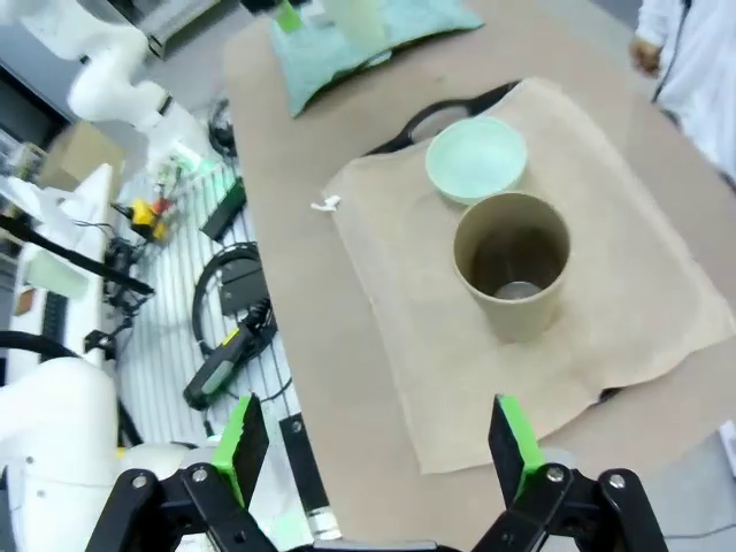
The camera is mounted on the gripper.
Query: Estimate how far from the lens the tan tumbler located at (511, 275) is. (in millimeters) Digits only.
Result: 407
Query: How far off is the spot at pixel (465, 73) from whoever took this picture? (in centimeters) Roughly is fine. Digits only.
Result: 57
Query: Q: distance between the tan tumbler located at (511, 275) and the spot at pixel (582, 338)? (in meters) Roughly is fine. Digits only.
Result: 0.10
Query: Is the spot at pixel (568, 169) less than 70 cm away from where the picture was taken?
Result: Yes
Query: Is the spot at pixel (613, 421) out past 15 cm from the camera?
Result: Yes
